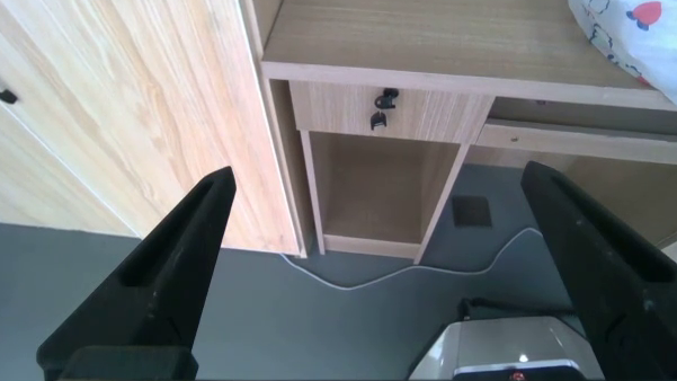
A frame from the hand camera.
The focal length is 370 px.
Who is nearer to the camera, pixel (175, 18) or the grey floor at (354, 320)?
pixel (175, 18)
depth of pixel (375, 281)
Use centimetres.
107.1 centimetres.
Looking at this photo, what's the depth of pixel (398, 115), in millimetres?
570 millimetres, roughly.
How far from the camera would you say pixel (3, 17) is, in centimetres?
Maybe 48.9 centimetres.
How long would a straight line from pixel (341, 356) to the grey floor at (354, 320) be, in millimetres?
I get 96 millimetres.
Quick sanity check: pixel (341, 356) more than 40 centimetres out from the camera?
yes
